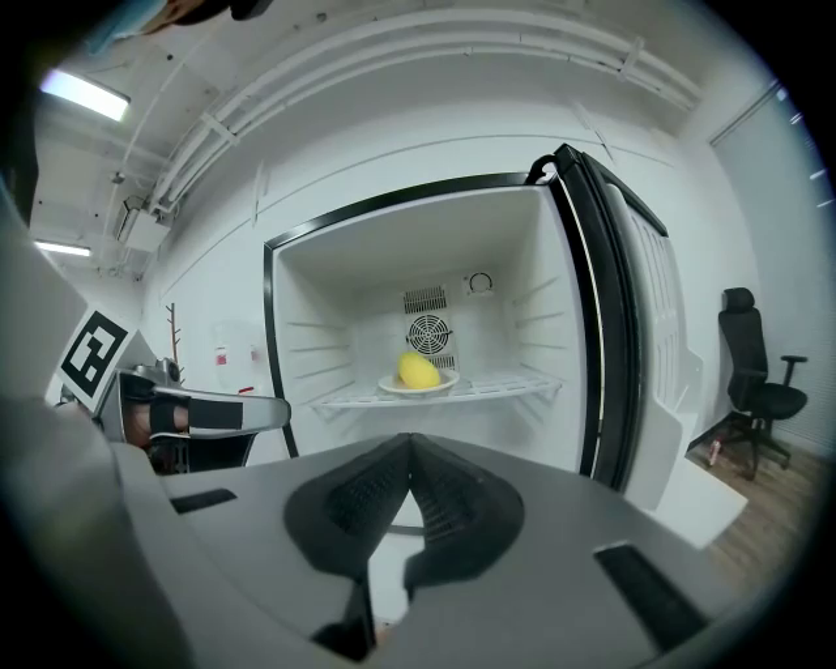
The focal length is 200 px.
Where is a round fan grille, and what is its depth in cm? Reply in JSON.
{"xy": [427, 333], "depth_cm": 40.9}
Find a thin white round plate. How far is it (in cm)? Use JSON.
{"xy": [448, 382], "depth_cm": 24.8}
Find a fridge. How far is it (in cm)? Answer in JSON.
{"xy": [536, 284], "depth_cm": 24.7}
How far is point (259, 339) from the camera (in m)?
1.011
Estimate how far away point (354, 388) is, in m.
0.386
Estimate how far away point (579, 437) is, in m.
0.171
